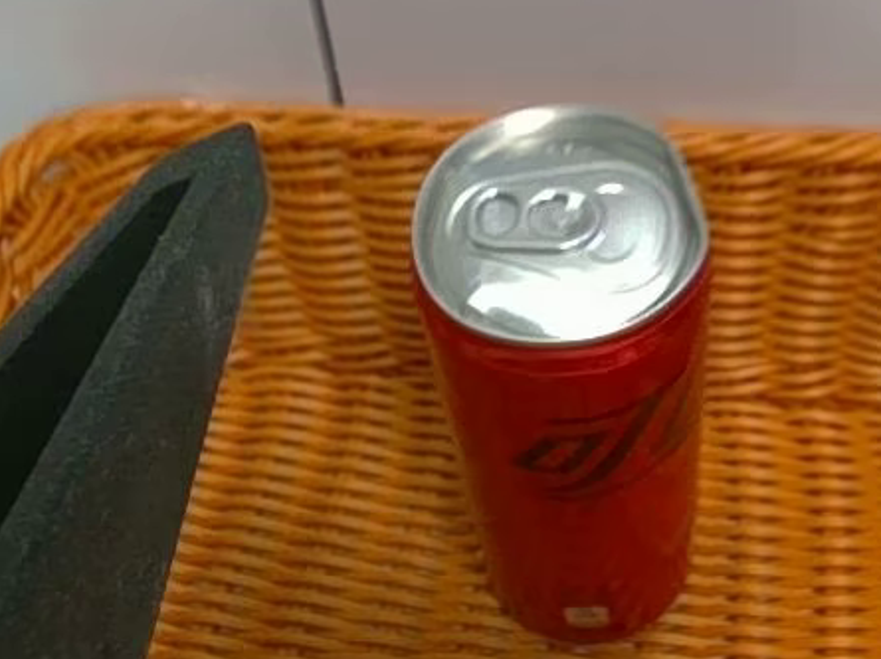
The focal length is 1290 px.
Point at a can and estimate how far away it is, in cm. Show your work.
Pixel: (565, 392)
Endpoints: (442, 376), (697, 376)
Size in pixels = 697 − 442 = 255 px
Actual size ≈ 4.8 cm
Distance from the camera = focal length × actual size ÷ size in pixels = 1290 × 4.8 ÷ 255 = 24.3 cm
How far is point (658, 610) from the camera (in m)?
0.32
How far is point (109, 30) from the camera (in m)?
0.34
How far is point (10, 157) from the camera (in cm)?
33.9
